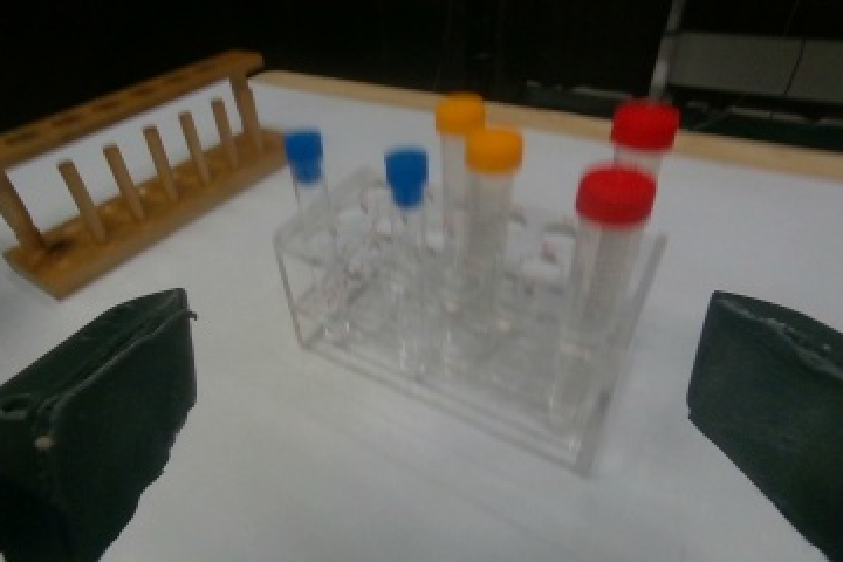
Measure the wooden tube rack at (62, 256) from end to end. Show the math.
True size ≈ 19.7 cm
Opposite edges: (9, 224), (266, 129)
Size in the image = √((266 - 9)² + (224 - 129)²) = 274 px
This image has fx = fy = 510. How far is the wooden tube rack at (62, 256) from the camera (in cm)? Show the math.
Depth = focal length × true size / size in the image = 510 × 19.7 / 274 = 36.7 cm
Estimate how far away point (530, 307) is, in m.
0.189
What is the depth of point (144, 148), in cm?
51.3
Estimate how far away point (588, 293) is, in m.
0.163
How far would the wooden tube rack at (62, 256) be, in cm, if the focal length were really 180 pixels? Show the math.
Depth = focal length × true size / size in the image = 180 × 19.7 / 274 = 12.9 cm
